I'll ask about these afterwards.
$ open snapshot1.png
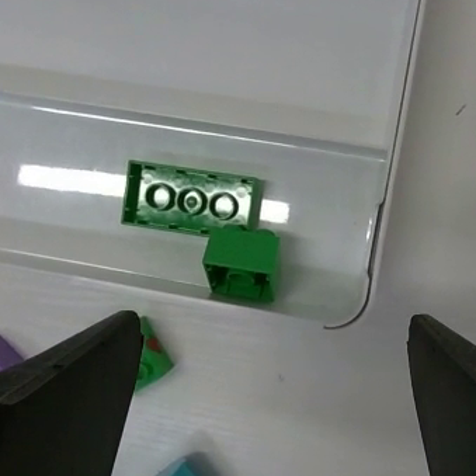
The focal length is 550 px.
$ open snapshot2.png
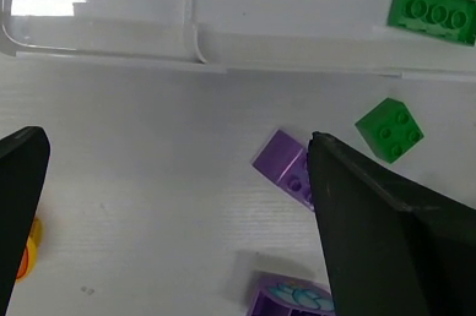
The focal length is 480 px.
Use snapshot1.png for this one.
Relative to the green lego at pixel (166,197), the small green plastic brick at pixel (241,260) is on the right in the image.
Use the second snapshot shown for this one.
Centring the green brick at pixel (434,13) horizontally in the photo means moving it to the left.
